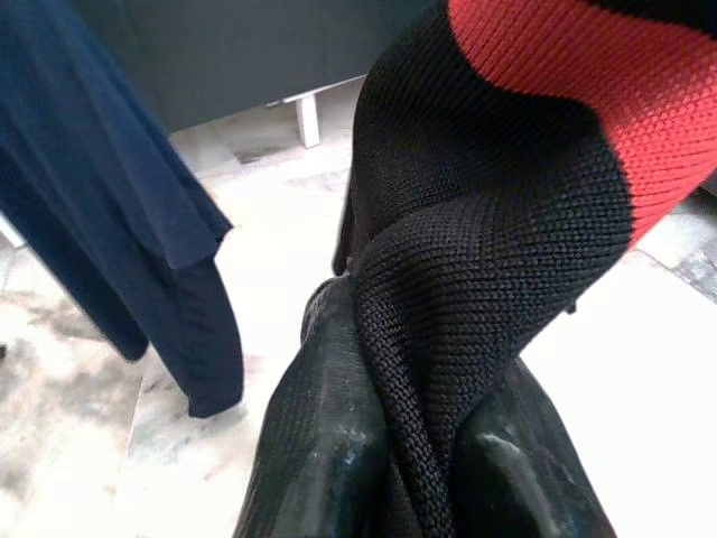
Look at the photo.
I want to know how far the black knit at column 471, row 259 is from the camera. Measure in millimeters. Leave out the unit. 58
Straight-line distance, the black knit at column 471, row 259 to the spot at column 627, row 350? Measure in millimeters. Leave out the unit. 994
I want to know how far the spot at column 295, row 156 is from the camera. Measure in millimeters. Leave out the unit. 1224
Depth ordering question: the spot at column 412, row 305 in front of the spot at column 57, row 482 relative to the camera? yes
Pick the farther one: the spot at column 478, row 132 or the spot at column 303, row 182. spot at column 303, row 182
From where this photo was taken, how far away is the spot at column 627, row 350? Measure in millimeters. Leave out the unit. 895
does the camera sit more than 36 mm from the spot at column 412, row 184 yes
